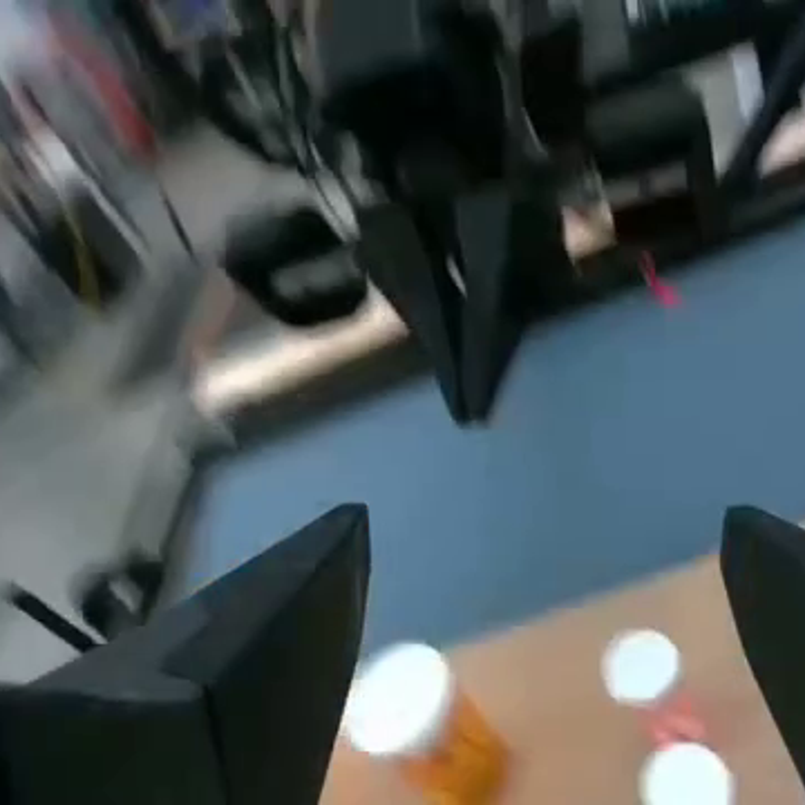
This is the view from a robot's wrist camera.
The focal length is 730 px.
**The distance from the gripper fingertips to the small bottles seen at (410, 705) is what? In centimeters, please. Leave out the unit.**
18.9

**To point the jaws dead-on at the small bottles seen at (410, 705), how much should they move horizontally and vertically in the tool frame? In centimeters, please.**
left by 3.8 / down by 14.1

